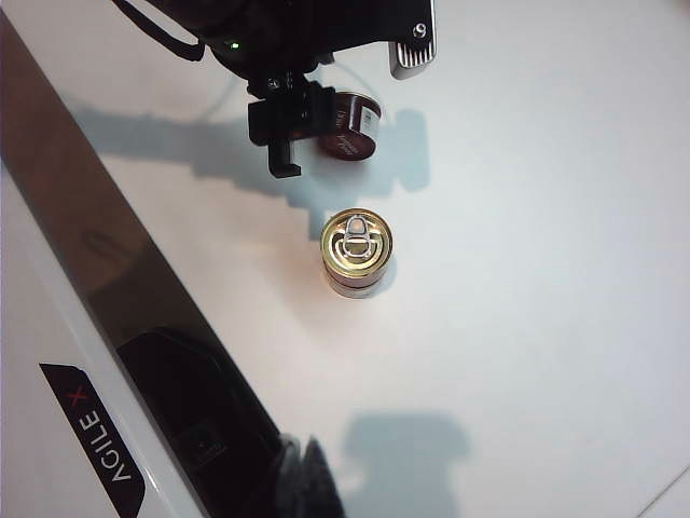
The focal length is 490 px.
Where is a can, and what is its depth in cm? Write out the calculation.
Position in the image: (356, 236)
Endpoints: (321, 253), (390, 253)
Size in the image = 390 - 321 = 69 px
Actual size ≈ 5.1 cm
Depth = focal length * actual size / size in the image = 490 * 5.1 / 69 = 36.2 cm
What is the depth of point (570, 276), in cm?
43.4
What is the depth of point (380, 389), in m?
0.401
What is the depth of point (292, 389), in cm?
39.9
